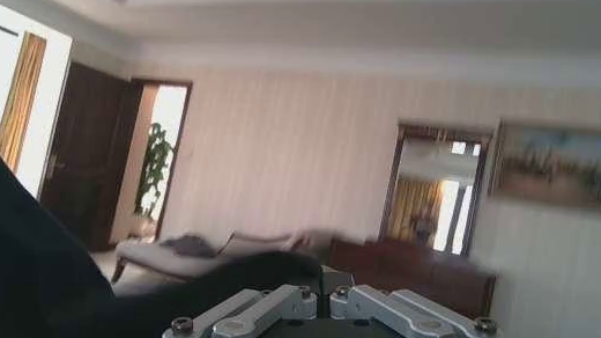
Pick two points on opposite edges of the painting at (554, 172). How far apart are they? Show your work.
True size ≈ 57.5 cm
Endpoints: (550, 206), (561, 126)
Apparent size = √((561 - 550)² + (206 - 126)²) = 81 px
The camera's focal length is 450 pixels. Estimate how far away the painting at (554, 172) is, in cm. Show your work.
Distance = focal length · true size / apparent size = 450 · 57.5 / 81 = 319.4 cm
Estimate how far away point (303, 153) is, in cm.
409.1
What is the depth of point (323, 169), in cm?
398.3
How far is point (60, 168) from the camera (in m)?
4.537
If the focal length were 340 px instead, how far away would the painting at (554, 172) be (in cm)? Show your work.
Distance = focal length · true size / apparent size = 340 · 57.5 / 81 = 241.4 cm
